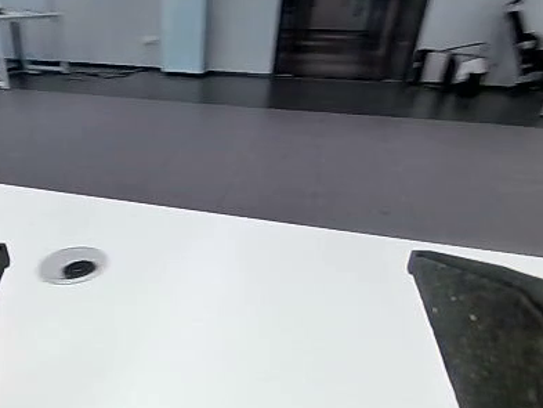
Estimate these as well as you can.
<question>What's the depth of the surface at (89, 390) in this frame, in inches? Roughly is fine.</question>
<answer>I'd estimate 9 in.</answer>
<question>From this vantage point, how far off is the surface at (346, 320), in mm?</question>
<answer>It's roughly 321 mm from the lens.</answer>
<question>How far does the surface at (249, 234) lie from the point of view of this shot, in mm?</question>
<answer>Estimated at 422 mm.</answer>
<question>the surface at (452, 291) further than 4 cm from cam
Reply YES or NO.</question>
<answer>YES</answer>
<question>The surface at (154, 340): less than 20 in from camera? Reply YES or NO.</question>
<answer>YES</answer>
